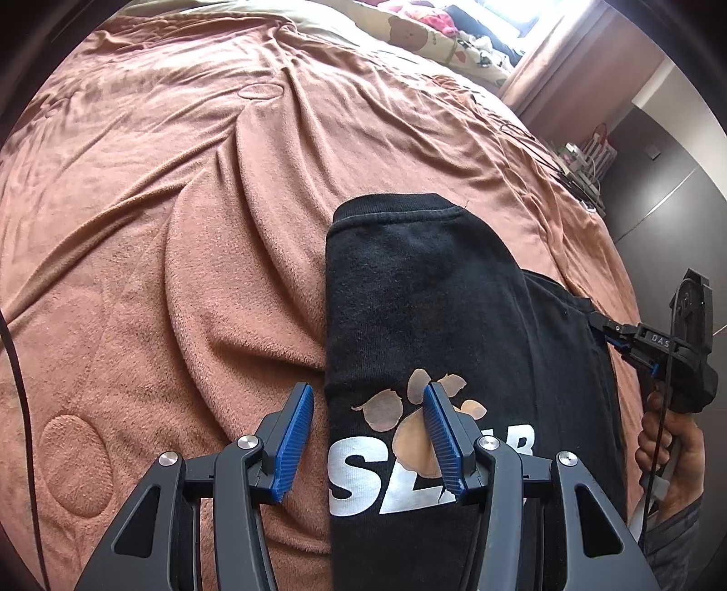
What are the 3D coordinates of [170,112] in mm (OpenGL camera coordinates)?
(-204, 214, -180)

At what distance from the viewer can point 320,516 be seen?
3.73 inches

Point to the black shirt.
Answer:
(422, 290)

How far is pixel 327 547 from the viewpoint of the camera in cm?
8.9

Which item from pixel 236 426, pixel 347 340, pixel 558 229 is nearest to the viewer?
pixel 236 426

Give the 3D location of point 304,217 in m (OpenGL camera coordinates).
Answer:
(-0.039, 0.065, -0.172)

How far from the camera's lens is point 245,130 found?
7.53 inches

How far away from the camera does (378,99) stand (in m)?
0.289

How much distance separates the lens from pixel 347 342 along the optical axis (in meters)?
0.123

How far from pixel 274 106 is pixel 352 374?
0.284 m

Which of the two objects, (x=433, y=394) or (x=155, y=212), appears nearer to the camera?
(x=433, y=394)

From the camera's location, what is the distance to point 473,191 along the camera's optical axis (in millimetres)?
286

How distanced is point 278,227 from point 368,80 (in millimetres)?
362

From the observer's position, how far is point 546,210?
34.5 cm

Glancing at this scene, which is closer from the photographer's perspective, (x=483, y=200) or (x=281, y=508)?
(x=281, y=508)

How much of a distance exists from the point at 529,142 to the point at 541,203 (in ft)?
1.282

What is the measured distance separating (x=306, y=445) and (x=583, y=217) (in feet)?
1.881

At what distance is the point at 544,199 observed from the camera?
1.162 feet
